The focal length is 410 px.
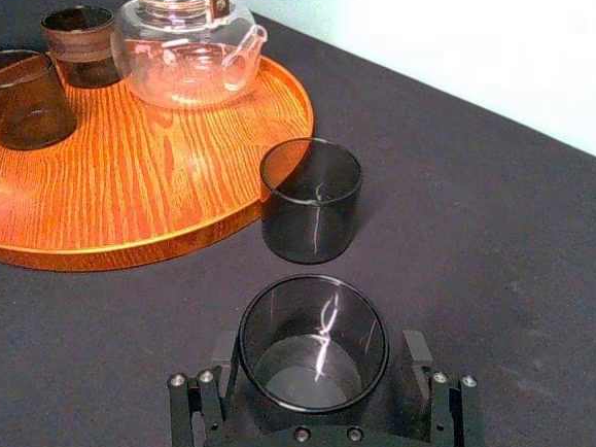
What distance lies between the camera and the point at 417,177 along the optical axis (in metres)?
0.34

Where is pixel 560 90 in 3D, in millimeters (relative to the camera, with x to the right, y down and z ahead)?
(246, -125, 370)

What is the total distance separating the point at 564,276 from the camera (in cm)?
26.9

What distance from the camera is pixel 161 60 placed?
1.173ft

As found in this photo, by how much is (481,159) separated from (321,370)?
24.8cm

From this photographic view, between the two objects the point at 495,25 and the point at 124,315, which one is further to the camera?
the point at 495,25

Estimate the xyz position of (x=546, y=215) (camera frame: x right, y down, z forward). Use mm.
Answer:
(193, -6, 310)

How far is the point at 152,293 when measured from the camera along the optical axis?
0.25m

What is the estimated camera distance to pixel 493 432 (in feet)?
0.66

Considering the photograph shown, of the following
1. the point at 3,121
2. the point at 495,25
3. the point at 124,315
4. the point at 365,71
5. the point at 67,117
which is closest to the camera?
the point at 124,315

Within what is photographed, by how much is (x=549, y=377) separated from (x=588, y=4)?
0.30 m

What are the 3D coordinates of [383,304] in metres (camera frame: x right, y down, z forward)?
(0.053, 0.050, 0.251)

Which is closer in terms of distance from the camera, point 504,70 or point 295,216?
point 295,216

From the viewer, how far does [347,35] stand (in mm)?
509

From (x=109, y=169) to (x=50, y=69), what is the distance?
0.312ft

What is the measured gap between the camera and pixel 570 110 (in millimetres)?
373

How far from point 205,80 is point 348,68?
0.19 meters

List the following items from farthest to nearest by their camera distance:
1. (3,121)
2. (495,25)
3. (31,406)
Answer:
(495,25) → (3,121) → (31,406)

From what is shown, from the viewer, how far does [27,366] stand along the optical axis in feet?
0.72

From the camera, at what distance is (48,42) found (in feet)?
1.27

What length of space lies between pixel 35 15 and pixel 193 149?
1.342 ft

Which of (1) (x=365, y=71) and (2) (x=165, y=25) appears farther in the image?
(1) (x=365, y=71)

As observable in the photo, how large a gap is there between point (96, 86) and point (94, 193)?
17.0cm
